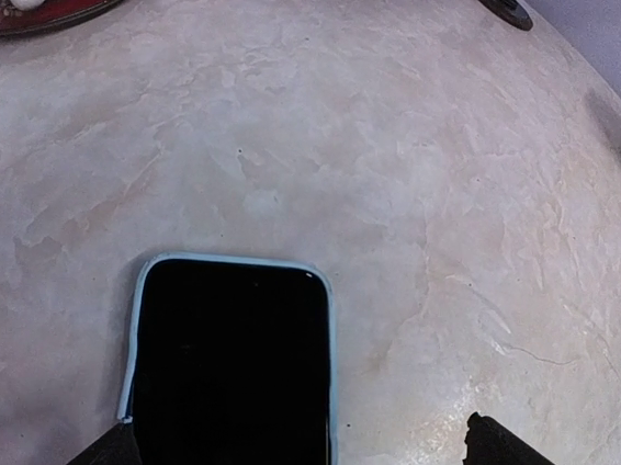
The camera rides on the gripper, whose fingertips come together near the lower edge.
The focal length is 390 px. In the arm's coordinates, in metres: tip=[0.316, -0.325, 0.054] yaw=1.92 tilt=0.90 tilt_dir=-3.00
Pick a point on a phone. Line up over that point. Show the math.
Phone: pixel (233, 392)
Spot straight below the gripper: (276, 439)
Error right in the picture ≈ -0.015 m
Error up in the picture ≈ 0.017 m
Picture right, in the arm's axes = (cos(yaw), sin(yaw)) = (cos(1.92), sin(1.92)) = (-0.342, 0.940)
Picture up, in the arm's axes = (-sin(yaw), cos(yaw)) = (-0.940, -0.342)
Move = error right × picture right + error up × picture up = -0.015 × (-0.342, 0.940) + 0.017 × (-0.940, -0.342) = (-0.011, -0.020) m
Target = tip + move = (0.316, -0.325) + (-0.011, -0.020) = (0.305, -0.345) m
Length of the move = √((-0.011)² + (-0.020)²) = 0.023 m
Already lined up (within 0.02 m)? 0.023 ≥ 0.02, so no
